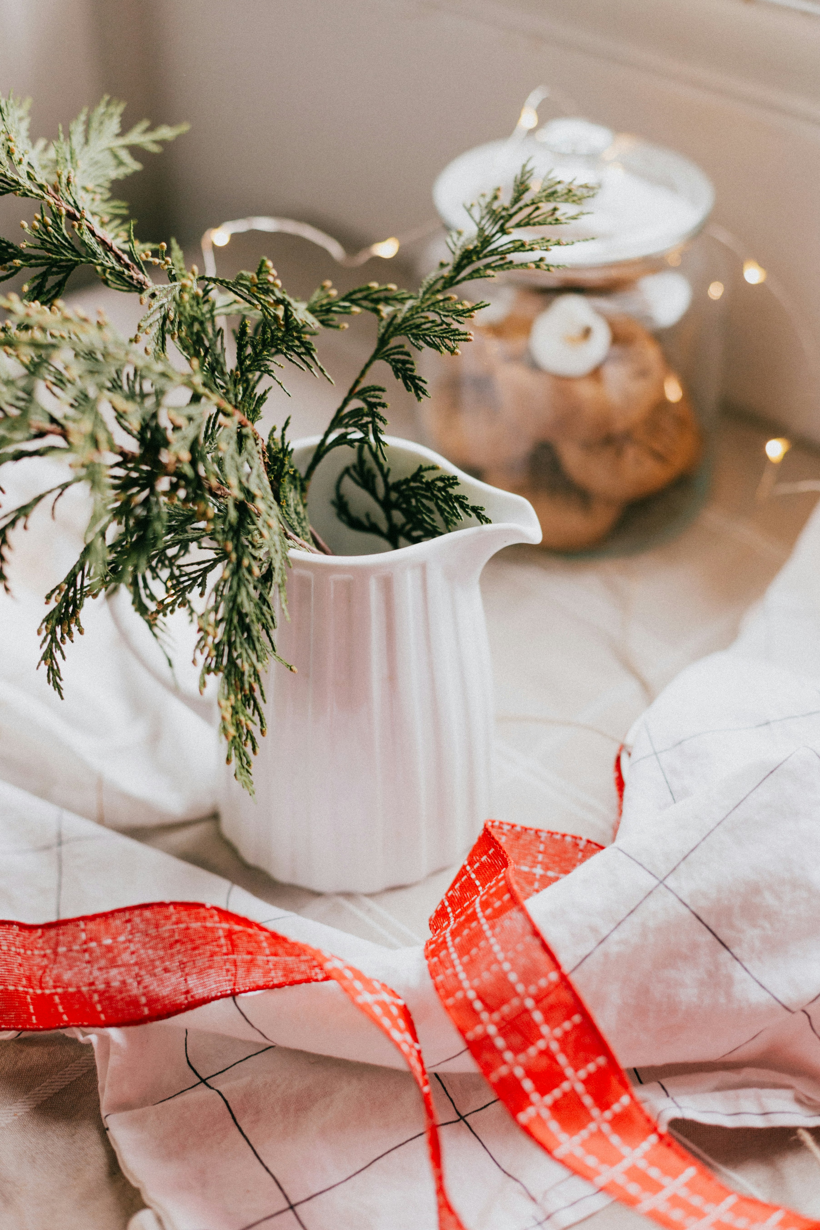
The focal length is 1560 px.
The pitcher spout @ column 493, row 534 lies at a distance from the spot at column 141, row 83 of about 60.7 centimeters.
Between the pitcher spout and the glass jar lid, the one that comes first in depth is the pitcher spout.
The pitcher handle @ column 155, row 657 lies at a distance from the white ceramic pitcher @ column 373, row 699 of about 9.0 centimeters.
distance from the glass jar lid @ column 598, row 160 to the spot at column 647, row 124 is roughly 12.9 centimeters
The estimated distance from the spot at column 754, row 143 to the spot at column 168, row 809 is 42.1 centimeters.
The depth of the pitcher handle is 54.9 centimeters.
Of the pair the spot at column 754, row 143 and the spot at column 168, row 809, the one farther out is the spot at column 754, row 143.
Between the white ceramic pitcher and the spot at column 647, row 124, the object deeper in the scene is the spot at column 647, row 124.
